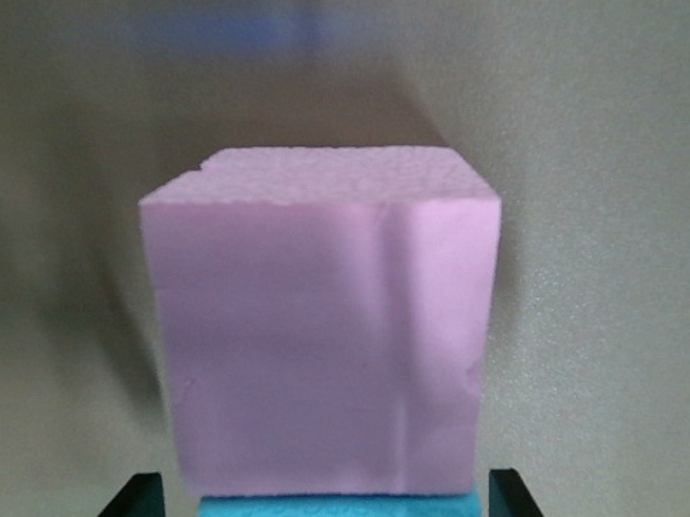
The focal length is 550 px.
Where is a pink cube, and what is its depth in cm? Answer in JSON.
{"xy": [324, 275], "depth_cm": 9.5}
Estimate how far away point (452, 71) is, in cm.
13.8
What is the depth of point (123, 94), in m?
0.143
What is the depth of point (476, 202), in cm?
8.8
